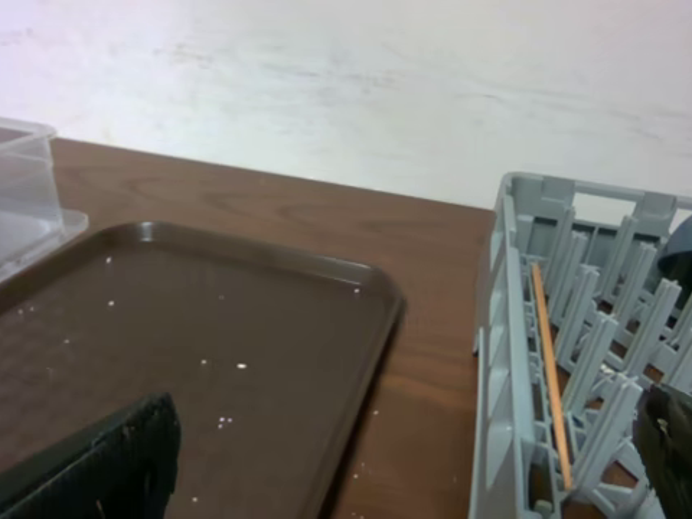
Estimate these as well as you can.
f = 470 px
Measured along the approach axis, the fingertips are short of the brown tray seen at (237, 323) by 0.24 m.
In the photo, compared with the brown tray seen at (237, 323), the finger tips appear lower.
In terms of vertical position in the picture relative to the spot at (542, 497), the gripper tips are further up.
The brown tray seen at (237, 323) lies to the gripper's left.
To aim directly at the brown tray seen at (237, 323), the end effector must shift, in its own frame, down.
